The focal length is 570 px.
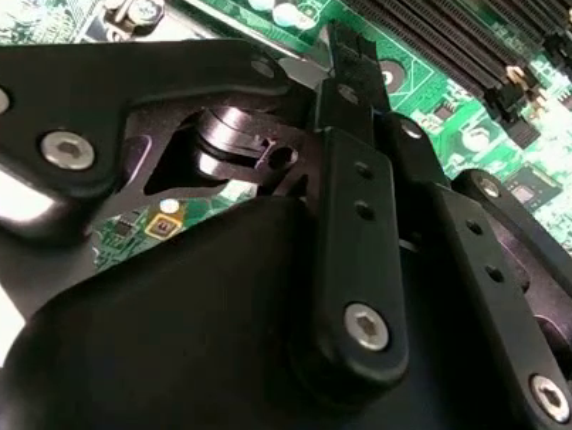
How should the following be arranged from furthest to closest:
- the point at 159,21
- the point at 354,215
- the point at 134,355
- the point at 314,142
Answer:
1. the point at 159,21
2. the point at 314,142
3. the point at 354,215
4. the point at 134,355

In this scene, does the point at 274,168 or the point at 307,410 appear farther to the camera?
the point at 274,168

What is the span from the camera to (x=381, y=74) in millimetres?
145

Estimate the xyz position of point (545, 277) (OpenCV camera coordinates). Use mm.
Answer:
(52, 12, 113)

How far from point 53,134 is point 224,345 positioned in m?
0.037

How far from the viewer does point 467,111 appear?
0.169 metres

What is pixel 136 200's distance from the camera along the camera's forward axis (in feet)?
0.346

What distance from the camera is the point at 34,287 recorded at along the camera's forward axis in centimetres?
7.2

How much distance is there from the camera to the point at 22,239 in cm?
7.5

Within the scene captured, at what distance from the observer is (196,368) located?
0.211 feet

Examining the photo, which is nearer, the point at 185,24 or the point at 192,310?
the point at 192,310

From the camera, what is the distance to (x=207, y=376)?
0.210ft

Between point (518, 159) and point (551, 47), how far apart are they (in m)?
0.048

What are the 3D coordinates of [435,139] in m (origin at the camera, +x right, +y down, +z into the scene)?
(0.047, -0.024, 0.176)

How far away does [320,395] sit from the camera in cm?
6.8

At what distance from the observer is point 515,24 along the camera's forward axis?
0.143 metres

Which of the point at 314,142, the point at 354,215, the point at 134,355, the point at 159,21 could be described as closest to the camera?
the point at 134,355

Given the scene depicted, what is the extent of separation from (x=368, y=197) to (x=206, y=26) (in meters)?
0.074

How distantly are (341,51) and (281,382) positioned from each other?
0.315 ft

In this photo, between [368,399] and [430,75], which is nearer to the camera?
[368,399]

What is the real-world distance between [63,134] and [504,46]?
0.120 meters

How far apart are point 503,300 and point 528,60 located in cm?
9.4

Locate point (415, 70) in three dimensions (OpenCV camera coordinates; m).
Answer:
(0.037, -0.041, 0.158)
